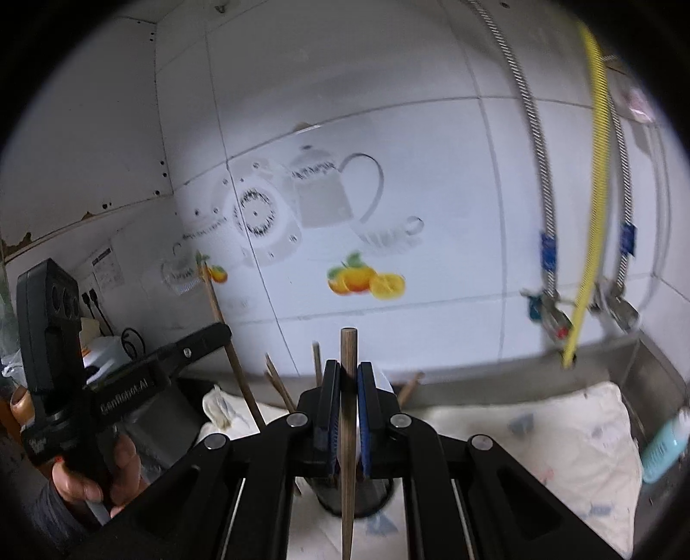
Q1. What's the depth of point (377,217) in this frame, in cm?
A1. 29.8 centimetres

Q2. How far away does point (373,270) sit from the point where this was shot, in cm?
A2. 32.8 centimetres

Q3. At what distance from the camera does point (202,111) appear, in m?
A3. 0.272 metres

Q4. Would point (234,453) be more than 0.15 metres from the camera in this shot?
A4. no

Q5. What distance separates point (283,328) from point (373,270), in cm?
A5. 17.1 centimetres

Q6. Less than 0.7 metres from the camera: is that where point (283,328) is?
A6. yes

